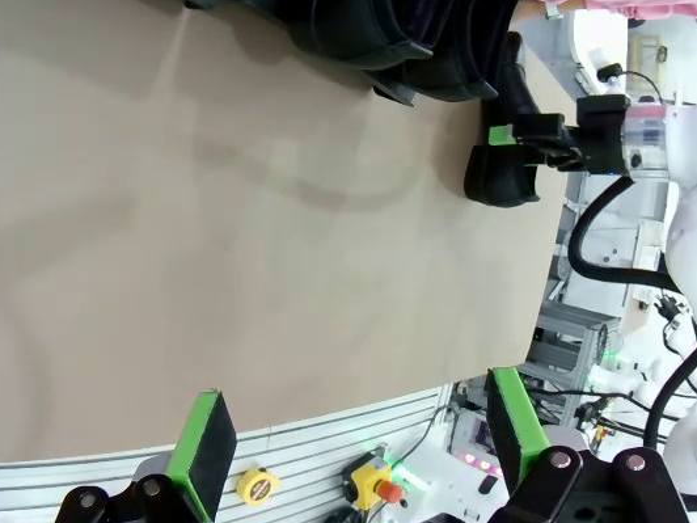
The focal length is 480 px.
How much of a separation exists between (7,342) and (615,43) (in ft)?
5.629

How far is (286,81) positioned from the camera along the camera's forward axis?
16.00 inches

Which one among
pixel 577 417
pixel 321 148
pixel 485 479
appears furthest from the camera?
pixel 577 417

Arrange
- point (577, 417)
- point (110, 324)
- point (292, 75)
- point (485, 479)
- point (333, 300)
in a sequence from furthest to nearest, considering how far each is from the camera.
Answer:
point (577, 417), point (485, 479), point (333, 300), point (292, 75), point (110, 324)

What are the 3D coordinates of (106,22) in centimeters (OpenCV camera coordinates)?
(-17.2, -16.9, 27.8)

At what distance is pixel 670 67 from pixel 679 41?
32.7 cm

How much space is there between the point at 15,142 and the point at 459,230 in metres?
0.570

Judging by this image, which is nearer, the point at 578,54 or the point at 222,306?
the point at 222,306

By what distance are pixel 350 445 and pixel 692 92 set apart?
4.143 m

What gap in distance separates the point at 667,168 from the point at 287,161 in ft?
1.306

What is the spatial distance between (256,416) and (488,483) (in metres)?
0.594

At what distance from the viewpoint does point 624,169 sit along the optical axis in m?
0.466

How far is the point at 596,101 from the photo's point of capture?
0.484m

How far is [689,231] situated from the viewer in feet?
1.201

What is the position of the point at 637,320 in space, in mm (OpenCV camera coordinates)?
(1633, 337, 2339)

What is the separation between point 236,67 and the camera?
367 mm

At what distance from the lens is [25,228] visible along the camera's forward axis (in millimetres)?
273

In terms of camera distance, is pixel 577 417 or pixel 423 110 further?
pixel 577 417

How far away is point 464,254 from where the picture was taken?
0.703m

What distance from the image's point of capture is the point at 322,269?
49.3 centimetres

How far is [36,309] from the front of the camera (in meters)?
0.288

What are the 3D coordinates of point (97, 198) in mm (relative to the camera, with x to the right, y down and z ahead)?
(-181, -45, 309)

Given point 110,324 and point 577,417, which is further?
point 577,417
